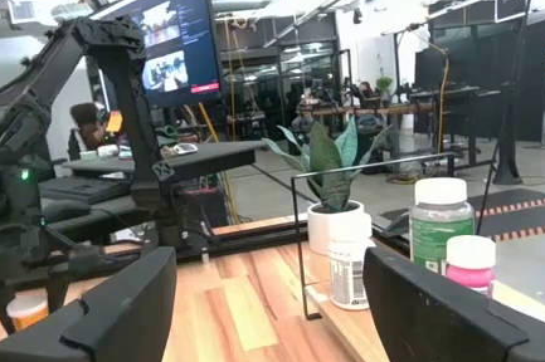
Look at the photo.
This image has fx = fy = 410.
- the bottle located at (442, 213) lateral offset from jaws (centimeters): right by 19.9
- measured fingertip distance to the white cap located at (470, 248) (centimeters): 31.5
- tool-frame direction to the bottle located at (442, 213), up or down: down
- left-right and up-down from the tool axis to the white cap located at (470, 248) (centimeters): right by 19.4, down by 11.6
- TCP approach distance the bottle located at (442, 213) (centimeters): 28.4
